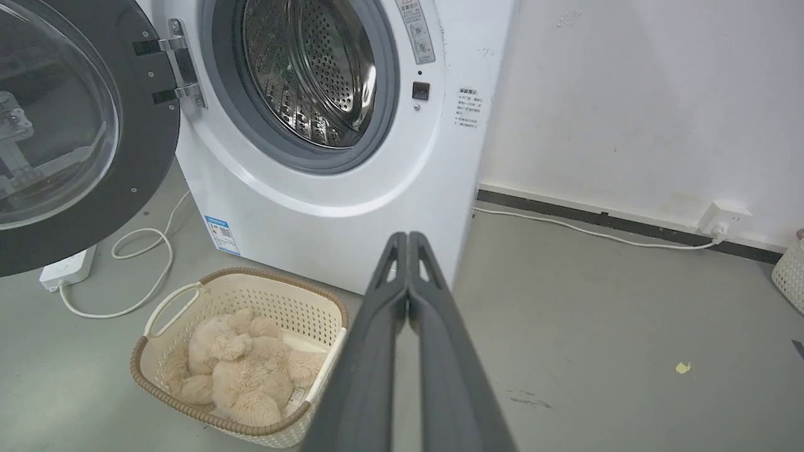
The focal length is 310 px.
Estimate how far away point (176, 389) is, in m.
0.480
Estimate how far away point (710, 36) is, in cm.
64.0
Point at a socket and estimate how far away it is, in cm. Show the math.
Location: (727, 214)
Opposite edges: (706, 210), (741, 232)
Size in the image = √((741 - 706)² + (232 - 210)²) = 41 px
Real size ≈ 11.2 cm
Depth = focal length × real size / size in the image = 310 × 11.2 / 41 = 84.7 cm
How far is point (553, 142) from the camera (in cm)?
88.7
